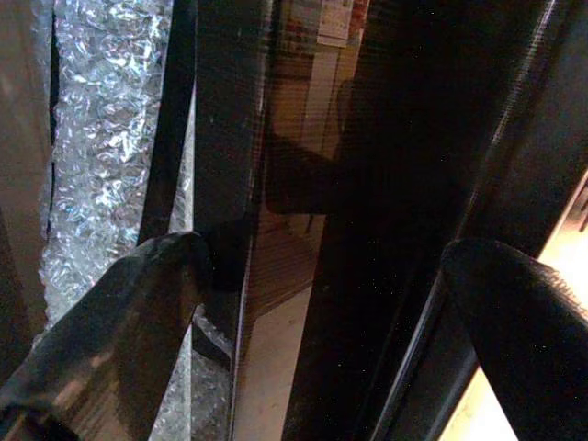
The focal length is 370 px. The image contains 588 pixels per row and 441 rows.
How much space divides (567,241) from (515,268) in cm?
2.3

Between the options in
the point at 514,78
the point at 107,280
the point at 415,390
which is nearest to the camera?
the point at 107,280

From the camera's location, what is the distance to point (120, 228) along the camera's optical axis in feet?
0.419

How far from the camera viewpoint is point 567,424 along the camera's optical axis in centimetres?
6.1

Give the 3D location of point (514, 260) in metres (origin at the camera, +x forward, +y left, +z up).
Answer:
(0.080, -0.048, -0.009)

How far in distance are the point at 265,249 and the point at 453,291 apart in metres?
0.052

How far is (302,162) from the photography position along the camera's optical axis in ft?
0.281

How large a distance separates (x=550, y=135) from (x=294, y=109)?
0.060m

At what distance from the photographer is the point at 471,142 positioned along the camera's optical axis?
9.7cm

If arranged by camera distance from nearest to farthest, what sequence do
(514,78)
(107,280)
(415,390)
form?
(107,280), (514,78), (415,390)

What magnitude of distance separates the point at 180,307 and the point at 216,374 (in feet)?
0.139

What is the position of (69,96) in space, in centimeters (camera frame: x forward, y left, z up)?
(12.5, 7.7, 4.1)

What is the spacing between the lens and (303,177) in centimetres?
8.8

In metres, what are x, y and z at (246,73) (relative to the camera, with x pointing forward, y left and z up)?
(0.076, 0.010, 0.030)

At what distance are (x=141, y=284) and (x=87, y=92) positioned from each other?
8.4 centimetres

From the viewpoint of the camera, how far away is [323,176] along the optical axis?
9.1cm

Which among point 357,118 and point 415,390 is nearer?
point 357,118

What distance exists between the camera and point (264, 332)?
10.3cm

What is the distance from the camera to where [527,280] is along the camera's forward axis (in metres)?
0.073

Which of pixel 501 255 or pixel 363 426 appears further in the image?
pixel 363 426

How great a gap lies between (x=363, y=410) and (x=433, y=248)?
7.3cm

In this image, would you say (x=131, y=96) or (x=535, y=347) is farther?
(x=131, y=96)

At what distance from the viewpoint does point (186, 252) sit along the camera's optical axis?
0.279 feet
